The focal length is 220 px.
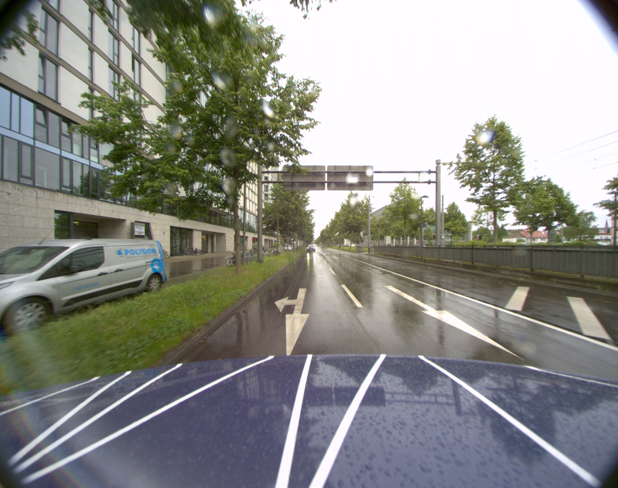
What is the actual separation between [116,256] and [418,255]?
16.8m

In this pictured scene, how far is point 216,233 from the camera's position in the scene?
38.6 m

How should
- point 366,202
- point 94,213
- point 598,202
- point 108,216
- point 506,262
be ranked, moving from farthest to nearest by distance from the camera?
point 366,202 → point 598,202 → point 108,216 → point 94,213 → point 506,262

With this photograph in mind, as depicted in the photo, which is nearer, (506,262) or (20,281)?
(20,281)

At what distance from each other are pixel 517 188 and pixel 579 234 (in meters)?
96.0

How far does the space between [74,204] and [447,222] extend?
196 feet

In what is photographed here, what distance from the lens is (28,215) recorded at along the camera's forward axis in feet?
41.0

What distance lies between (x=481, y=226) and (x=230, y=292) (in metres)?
48.2

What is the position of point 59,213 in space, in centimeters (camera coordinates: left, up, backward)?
(1636, 213, -1416)

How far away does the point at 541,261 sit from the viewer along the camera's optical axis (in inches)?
294

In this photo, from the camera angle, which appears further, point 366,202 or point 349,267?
point 366,202

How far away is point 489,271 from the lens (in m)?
9.54

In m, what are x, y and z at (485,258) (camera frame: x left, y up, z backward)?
(-7.98, -0.55, -9.88)

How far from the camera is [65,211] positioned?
1433cm

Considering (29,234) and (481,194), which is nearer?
(481,194)

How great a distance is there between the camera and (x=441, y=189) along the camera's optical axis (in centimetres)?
1473

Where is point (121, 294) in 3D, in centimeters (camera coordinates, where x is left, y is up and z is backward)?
(505, -129, -582)

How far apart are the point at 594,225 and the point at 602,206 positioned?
68676mm

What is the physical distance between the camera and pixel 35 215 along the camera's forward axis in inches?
504

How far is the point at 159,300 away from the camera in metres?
5.53

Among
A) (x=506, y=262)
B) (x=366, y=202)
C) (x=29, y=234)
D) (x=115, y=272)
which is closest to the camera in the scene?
(x=115, y=272)

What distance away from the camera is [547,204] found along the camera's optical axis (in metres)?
18.3

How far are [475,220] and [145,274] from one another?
50.1 metres
